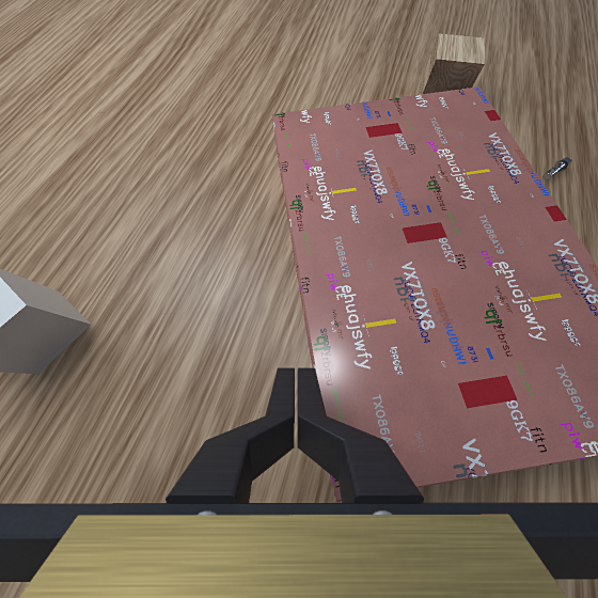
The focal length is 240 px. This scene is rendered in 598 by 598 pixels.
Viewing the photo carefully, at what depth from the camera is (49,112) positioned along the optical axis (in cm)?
23.1

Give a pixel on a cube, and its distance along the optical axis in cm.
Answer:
[453,63], 18.4 cm

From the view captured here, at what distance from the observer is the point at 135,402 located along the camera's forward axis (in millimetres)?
139

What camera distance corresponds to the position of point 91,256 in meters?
0.173

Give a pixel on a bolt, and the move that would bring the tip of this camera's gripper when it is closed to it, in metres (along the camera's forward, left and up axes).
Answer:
(557, 167), offset (0.079, -0.196, 0.134)

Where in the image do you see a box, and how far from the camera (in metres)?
(440, 286), 0.130 metres

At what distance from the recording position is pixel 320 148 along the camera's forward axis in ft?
0.550

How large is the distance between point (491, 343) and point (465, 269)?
0.041m

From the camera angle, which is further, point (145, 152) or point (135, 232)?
point (145, 152)

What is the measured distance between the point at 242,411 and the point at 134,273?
12.0cm

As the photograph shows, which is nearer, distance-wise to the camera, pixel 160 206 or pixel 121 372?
pixel 121 372

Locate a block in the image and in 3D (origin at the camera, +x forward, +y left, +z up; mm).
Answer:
(34,325), at (128, 140, -14)

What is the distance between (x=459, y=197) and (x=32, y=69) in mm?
435

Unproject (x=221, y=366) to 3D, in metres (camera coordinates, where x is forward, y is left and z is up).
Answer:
(0.144, 0.046, -0.040)

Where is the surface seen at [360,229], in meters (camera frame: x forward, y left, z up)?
(0.144, -0.037, 0.042)

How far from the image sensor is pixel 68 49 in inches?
10.52

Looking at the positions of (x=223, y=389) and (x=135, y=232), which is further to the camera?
(x=135, y=232)

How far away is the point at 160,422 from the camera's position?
0.135 metres

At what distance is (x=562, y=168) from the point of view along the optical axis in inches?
7.19

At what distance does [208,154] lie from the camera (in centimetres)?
20.5

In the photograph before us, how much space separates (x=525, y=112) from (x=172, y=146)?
310 millimetres
